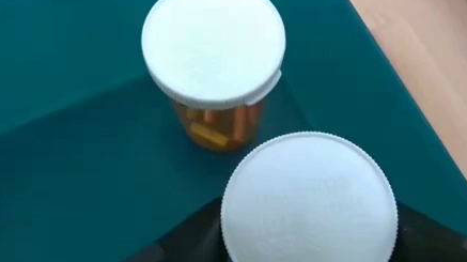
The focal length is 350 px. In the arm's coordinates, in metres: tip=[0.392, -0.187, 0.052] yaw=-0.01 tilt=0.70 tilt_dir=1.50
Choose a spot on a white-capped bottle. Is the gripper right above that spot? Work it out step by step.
White-capped bottle: at (309, 220)
Spot straight below the gripper: (292, 207)
Offset right in the picture ≈ 0.001 m
Offset up in the picture ≈ -0.007 m
Picture right, in the arm's axes = (cos(yaw), sin(yaw)) = (cos(-0.01), sin(-0.01)) = (1.000, -0.010)
Picture up, in the arm's axes = (-sin(yaw), cos(yaw)) = (0.010, 1.000)
Move = offset right × picture right + offset up × picture up = 0.001 × (1.000, -0.010) + (-0.007) × (0.010, 1.000) = (0.001, -0.007) m
New position = tip + move = (0.392, -0.187) + (0.001, -0.007) = (0.393, -0.194) m
Distance to move = √(0.001² + (-0.007)²) = 0.007 m
Lined up (within 0.02 m)? 0.007 < 0.02, so yes
